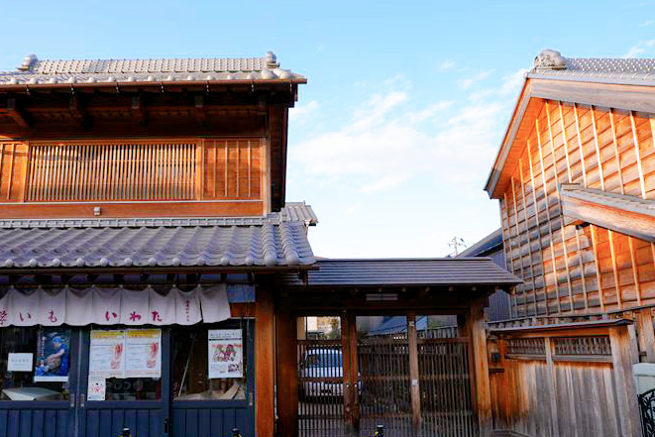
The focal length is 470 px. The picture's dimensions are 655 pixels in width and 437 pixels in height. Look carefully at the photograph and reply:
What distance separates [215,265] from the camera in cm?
715

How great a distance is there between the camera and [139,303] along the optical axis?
7991mm

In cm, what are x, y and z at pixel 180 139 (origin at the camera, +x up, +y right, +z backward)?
(177, -333, -1037)

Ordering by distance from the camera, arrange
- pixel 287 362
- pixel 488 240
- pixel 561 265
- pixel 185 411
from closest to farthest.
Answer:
pixel 185 411 < pixel 287 362 < pixel 561 265 < pixel 488 240

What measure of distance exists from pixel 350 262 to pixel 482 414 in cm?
420

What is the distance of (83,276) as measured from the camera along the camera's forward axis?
7.94 metres

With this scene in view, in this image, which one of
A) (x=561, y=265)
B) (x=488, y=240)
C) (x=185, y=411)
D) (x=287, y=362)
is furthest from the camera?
(x=488, y=240)

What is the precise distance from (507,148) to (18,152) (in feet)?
45.9

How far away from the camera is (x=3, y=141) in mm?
9997

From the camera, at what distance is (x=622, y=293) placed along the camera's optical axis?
11.0 metres

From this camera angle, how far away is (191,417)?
7.89m

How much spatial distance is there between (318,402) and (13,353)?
5956 millimetres

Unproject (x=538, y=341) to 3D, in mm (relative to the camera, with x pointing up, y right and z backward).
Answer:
(-2294, 3835, -9071)

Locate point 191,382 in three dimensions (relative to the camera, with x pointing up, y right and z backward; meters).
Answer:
(-2.98, -2.48, -8.11)

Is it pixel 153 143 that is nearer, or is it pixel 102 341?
pixel 102 341

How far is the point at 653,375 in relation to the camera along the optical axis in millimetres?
8712

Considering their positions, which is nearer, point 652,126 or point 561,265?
point 652,126

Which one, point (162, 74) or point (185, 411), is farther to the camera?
point (162, 74)

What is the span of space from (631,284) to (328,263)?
21.2 ft

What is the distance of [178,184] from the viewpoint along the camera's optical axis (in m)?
10.1

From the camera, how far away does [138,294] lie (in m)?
8.01

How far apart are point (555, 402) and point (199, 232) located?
7.14 meters

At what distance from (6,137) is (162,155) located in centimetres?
362
